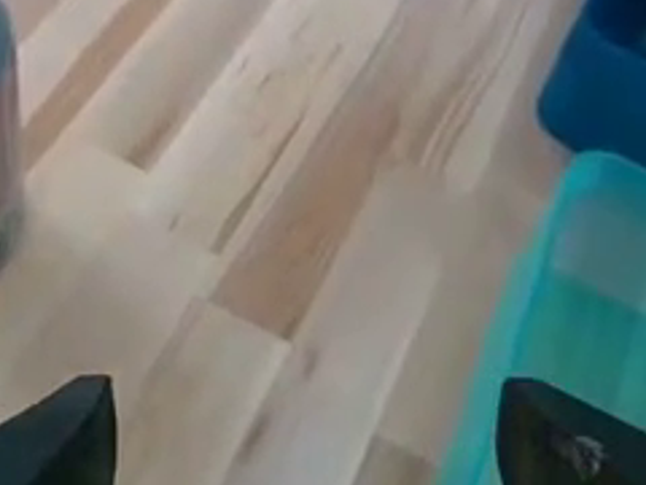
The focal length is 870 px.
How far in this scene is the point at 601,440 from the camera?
88 mm

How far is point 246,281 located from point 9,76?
0.136 meters

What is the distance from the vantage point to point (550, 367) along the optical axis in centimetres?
37.9

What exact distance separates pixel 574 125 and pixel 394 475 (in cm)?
20.6

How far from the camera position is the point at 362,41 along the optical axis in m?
0.462

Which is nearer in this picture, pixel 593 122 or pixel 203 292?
pixel 203 292

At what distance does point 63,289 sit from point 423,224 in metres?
0.164

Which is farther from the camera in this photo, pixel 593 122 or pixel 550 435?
pixel 593 122

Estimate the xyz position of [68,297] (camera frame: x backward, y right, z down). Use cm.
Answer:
(-34.1, -10.2, 2.2)

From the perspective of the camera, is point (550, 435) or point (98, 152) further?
point (98, 152)

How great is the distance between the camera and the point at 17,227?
0.331 metres

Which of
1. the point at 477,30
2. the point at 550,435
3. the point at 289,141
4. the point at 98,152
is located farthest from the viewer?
the point at 477,30

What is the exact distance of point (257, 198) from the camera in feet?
1.282

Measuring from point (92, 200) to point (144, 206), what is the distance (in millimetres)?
22

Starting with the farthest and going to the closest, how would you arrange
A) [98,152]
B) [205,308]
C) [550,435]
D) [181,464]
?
[98,152]
[205,308]
[181,464]
[550,435]

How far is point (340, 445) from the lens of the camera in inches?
13.23

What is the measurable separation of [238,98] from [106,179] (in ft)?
0.266

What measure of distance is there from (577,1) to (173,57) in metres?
0.245

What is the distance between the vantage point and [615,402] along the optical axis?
1.238ft

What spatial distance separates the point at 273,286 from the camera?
368 millimetres

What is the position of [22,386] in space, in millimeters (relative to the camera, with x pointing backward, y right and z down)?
(-316, -113, 54)

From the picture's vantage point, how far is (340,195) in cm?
40.3

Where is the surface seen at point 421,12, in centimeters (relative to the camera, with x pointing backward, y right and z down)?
(-48.5, 5.2, -12.5)
